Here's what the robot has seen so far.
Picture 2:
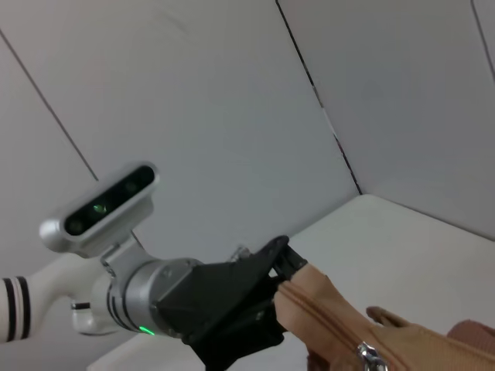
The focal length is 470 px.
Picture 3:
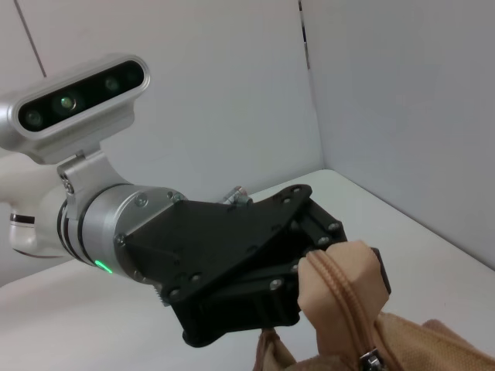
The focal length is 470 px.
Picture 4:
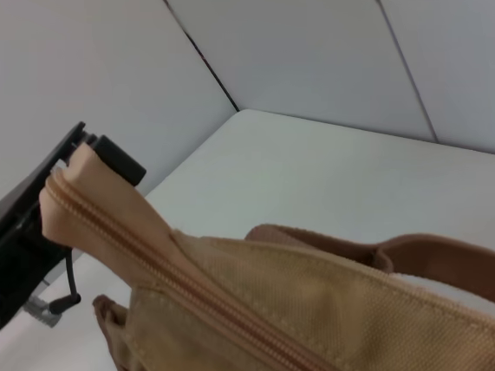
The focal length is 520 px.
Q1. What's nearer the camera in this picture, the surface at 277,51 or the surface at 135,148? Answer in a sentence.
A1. The surface at 277,51 is the nearer one.

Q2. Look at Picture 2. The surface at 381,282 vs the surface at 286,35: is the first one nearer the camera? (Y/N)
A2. Y

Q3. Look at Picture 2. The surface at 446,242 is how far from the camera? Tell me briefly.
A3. Close to 26 inches.

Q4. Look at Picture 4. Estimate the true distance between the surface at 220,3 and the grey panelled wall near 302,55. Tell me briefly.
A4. Roughly 5 inches.

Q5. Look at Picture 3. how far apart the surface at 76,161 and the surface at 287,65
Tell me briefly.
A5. Somewhere around 23 inches.

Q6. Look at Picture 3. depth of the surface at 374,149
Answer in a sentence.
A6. The surface at 374,149 sits about 27 inches away.

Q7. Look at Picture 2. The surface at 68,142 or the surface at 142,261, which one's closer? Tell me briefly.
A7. Going with the surface at 142,261.

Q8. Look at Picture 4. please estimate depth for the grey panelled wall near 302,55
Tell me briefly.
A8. Roughly 24 inches from the viewpoint.

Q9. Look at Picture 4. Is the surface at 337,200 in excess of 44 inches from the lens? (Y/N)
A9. N

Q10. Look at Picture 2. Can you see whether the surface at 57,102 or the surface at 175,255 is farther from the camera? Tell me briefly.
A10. Looks like the surface at 175,255.

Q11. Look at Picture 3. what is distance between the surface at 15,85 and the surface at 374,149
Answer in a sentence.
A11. I get 20 inches.

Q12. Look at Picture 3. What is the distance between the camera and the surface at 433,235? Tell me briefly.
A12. Somewhere near 24 inches.

